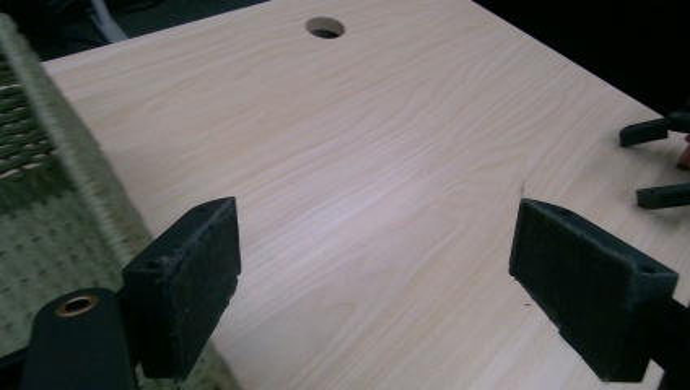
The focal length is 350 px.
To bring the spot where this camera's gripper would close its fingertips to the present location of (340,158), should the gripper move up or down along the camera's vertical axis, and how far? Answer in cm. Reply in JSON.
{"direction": "up", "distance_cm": 4.1}

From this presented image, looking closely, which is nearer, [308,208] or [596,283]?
[596,283]

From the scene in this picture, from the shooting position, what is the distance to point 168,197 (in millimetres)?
275

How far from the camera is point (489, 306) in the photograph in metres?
0.26

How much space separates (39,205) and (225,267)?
25.2cm

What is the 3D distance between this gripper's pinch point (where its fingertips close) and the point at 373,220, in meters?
0.17

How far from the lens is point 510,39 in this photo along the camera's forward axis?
483mm

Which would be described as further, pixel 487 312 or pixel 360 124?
pixel 360 124

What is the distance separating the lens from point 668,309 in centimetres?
6.3

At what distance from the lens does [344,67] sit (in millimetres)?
399

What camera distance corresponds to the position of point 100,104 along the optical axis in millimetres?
320

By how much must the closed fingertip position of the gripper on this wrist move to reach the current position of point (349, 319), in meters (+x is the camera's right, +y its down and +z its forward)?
(-0.007, 0.077, 0.127)

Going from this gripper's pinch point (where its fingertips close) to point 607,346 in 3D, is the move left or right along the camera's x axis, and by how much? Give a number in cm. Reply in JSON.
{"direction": "right", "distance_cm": 4.1}

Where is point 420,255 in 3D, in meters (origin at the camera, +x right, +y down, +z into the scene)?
(0.059, 0.047, 0.276)

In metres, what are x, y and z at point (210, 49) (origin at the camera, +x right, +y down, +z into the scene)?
(-0.148, -0.160, 0.386)

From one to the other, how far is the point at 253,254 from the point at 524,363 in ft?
0.67

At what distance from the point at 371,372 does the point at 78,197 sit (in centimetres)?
24.4

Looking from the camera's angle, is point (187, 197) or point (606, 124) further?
point (606, 124)

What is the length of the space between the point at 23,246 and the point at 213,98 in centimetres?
19.0

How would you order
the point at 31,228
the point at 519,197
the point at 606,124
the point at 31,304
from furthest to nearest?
1. the point at 606,124
2. the point at 519,197
3. the point at 31,228
4. the point at 31,304

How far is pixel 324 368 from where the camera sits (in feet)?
0.73

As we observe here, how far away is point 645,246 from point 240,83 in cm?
41.1

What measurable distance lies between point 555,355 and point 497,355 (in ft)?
0.15

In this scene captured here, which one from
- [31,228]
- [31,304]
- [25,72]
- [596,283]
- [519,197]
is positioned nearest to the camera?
[596,283]

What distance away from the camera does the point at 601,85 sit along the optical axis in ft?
1.48

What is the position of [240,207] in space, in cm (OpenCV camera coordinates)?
(-8.3, 0.9, 27.9)

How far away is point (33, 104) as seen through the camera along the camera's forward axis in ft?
0.52
